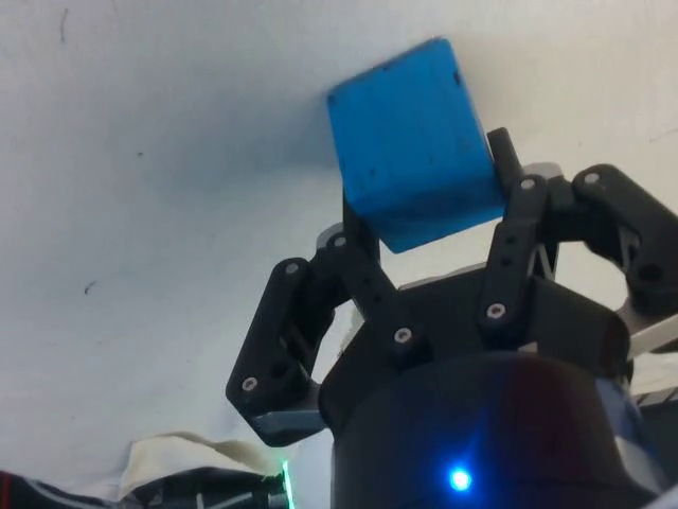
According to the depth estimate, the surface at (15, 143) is 9.8in from the camera.
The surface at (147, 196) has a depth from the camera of 11.4in.
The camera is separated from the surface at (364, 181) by 8.6in.
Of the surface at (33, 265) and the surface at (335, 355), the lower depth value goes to the surface at (33, 265).
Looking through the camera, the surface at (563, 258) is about 16.0in away.
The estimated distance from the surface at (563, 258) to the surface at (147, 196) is 10.0in.
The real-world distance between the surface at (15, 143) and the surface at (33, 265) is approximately 3.6in.
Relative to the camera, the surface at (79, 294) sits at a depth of 13.9in.
